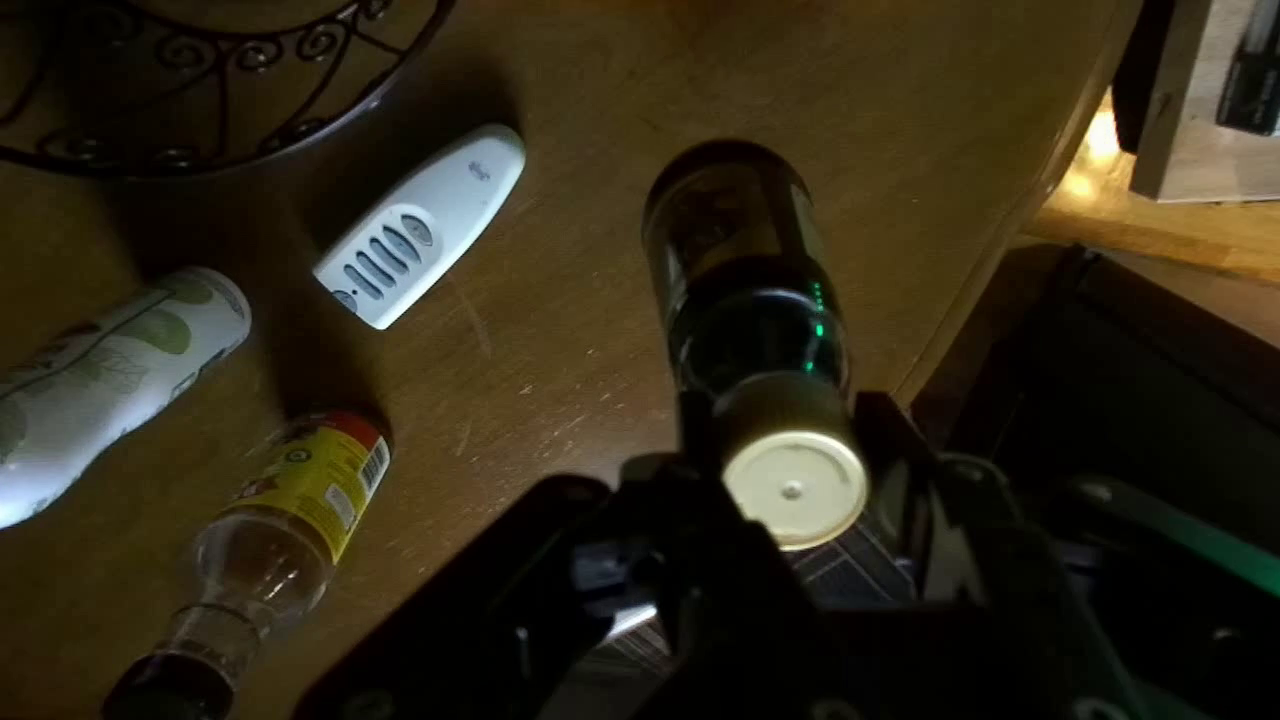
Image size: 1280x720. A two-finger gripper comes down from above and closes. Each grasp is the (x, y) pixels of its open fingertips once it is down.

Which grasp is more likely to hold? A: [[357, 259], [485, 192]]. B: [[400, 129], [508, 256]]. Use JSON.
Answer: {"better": "B", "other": "too_narrow"}

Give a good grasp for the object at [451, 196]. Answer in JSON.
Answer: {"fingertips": [[378, 168], [477, 266]]}

